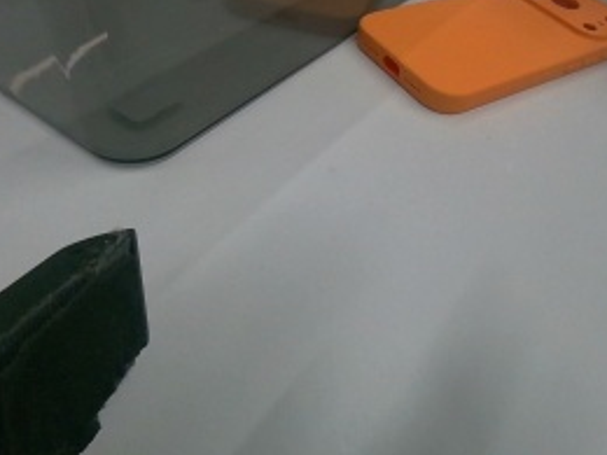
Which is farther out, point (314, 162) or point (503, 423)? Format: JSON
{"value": "point (314, 162)"}
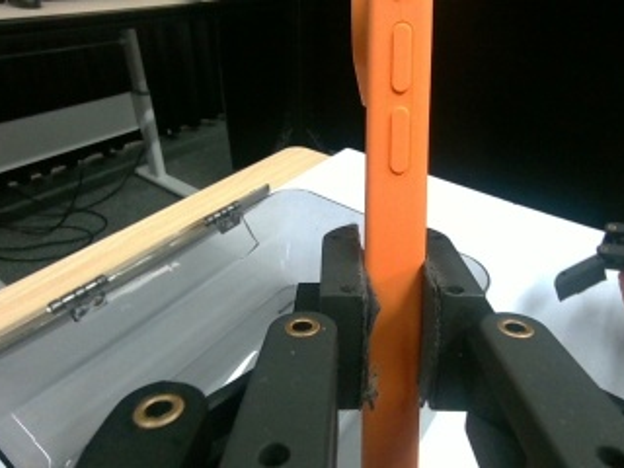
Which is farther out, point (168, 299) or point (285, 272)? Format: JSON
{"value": "point (285, 272)"}
